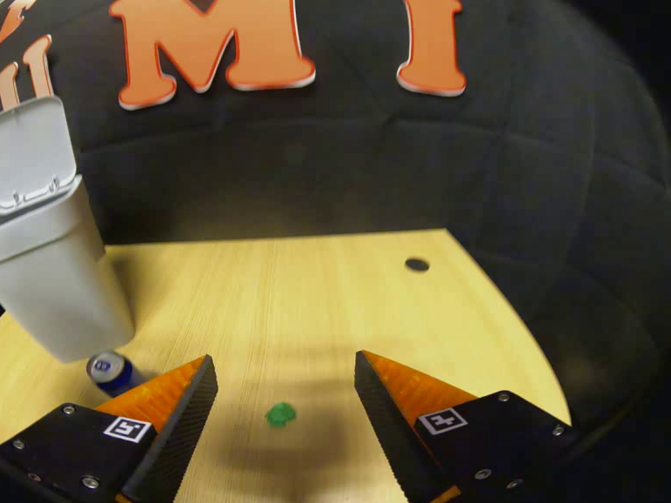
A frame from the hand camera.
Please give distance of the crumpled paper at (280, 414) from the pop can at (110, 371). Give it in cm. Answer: ~18 cm
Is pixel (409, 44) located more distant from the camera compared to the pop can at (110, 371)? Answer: Yes.
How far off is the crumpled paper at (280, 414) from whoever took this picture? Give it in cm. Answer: Roughly 25 cm from the viewpoint.
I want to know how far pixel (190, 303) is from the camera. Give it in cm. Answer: Close to 39 cm.
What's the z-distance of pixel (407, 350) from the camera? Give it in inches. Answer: The camera is 14 in from pixel (407, 350).
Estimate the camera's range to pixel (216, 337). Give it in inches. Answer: Pixel (216, 337) sits about 13 in away.
